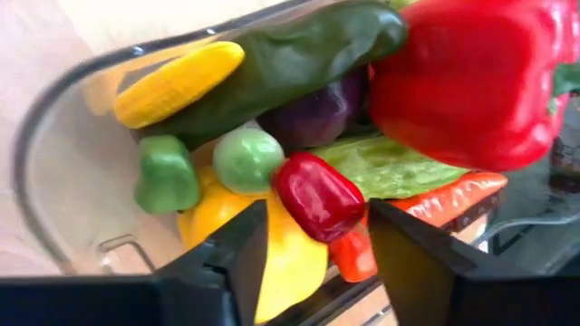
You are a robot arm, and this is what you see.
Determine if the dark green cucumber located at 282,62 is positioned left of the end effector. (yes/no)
yes

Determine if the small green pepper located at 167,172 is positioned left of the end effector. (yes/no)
yes

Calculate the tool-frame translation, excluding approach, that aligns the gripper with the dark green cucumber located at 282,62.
left 0.013 m and up 0.053 m

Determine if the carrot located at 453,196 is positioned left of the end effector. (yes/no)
no

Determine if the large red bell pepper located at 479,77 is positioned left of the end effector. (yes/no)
no

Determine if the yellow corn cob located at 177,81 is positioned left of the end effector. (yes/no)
yes

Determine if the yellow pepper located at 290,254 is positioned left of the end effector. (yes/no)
yes

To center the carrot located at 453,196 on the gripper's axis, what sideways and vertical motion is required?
right 0.095 m and down 0.030 m

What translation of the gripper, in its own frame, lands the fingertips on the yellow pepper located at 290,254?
left 0.010 m, down 0.033 m and forward 0.020 m

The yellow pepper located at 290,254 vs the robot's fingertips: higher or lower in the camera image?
lower

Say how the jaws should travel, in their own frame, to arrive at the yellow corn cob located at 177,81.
left 0.052 m, up 0.046 m and forward 0.016 m

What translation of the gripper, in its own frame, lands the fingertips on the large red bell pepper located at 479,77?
right 0.055 m, up 0.048 m and forward 0.009 m

